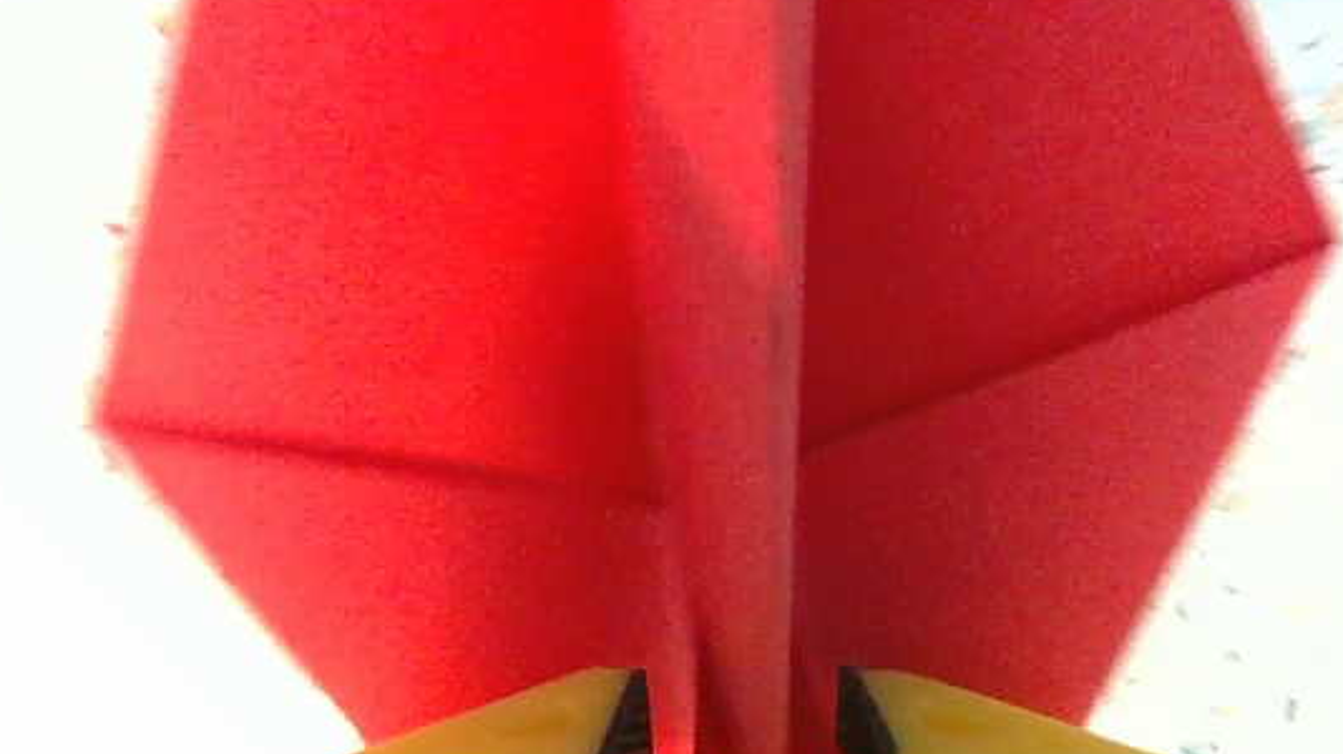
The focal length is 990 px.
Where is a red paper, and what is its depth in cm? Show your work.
Location: (607, 217)
Edges: (116, 344), (1273, 344)
Span in the image = 1273 − 116 = 1157 px
Physical span ≈ 11.8 cm
Depth = focal length × physical span / span in the image = 990 × 11.8 / 1157 = 10.1 cm
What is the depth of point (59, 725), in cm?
11.4
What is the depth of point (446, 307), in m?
0.100
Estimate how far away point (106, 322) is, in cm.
10.5
